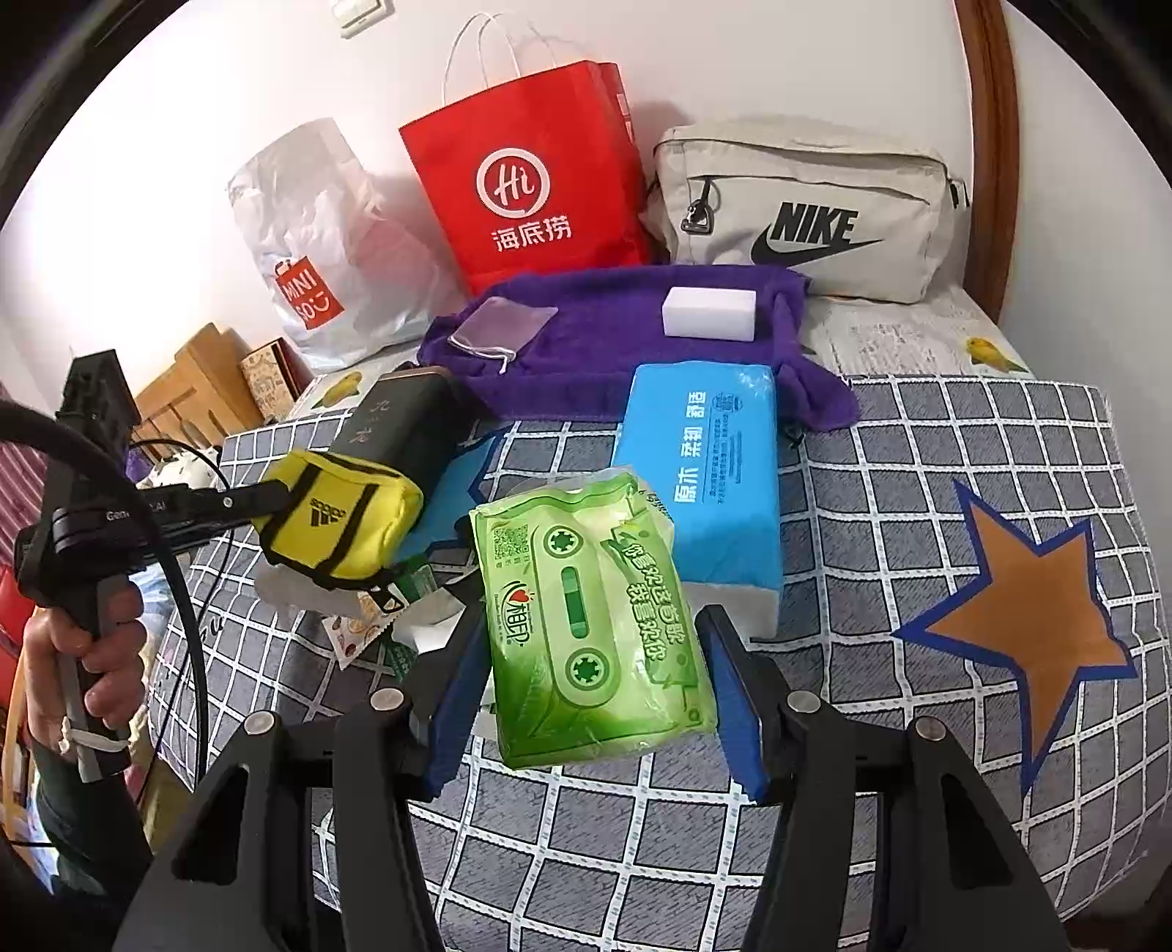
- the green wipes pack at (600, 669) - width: 0.046 m
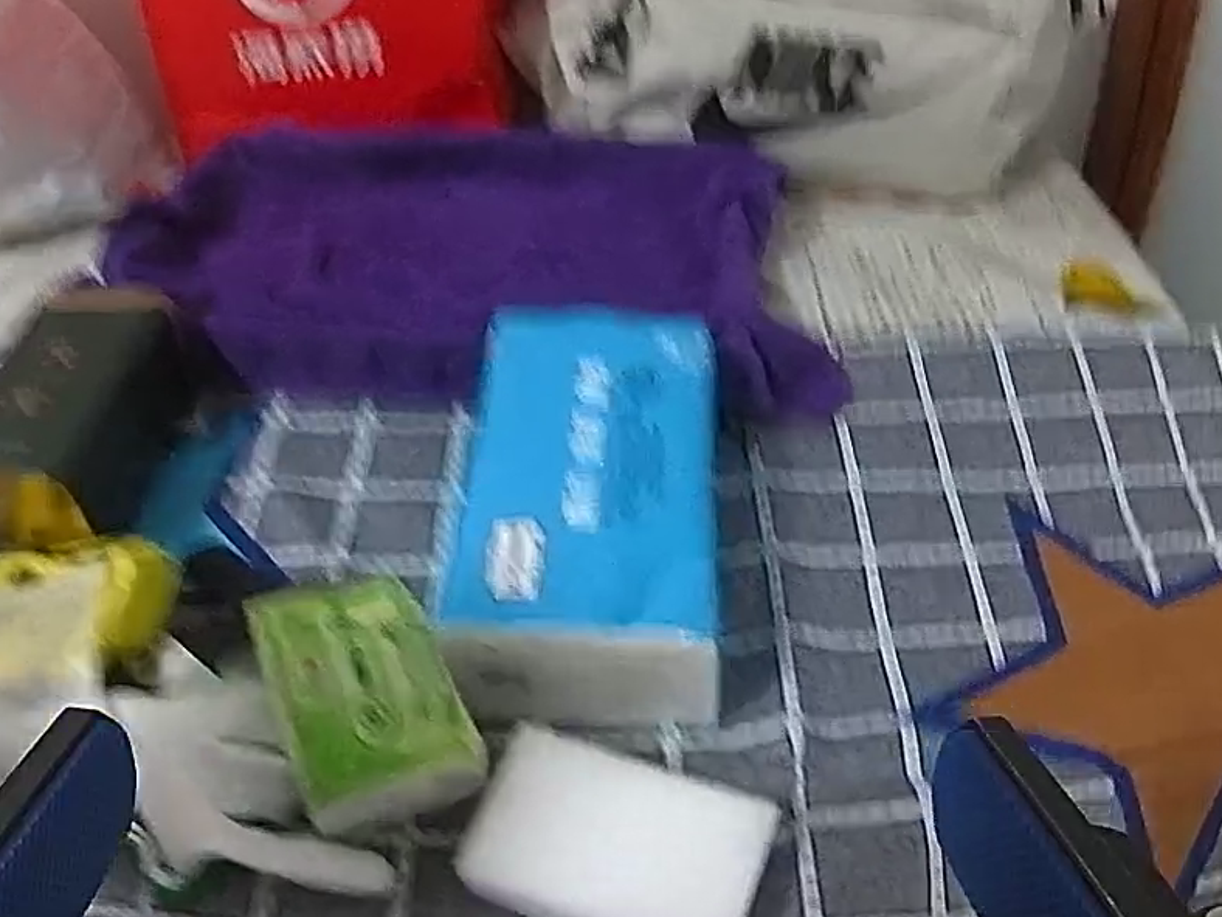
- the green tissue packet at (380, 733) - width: 0.051 m
